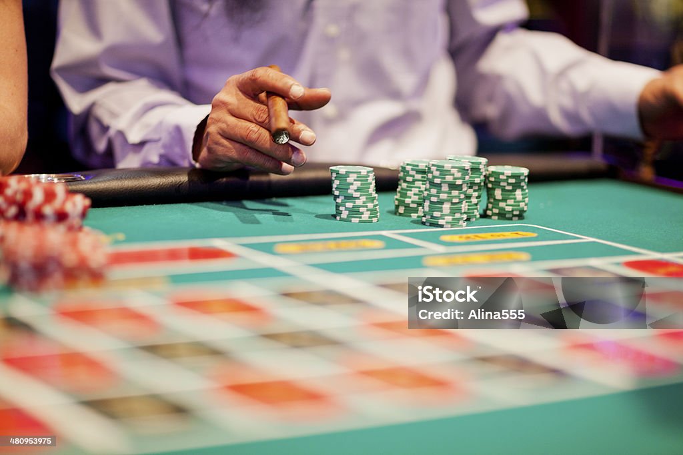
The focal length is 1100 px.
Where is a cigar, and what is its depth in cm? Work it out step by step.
Pixel: (278, 115)
Edge pixels: (271, 64), (281, 143)
Span in pixels = sqrt((281 - 271)^2 + (143 - 64)^2) = 80 px
Actual span: about 7.5 cm
Depth = focal length * actual span / span in pixels = 1100 * 7.5 / 80 = 103.1 cm
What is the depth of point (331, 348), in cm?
72.4
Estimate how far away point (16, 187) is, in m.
0.888
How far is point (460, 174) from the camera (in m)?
1.021
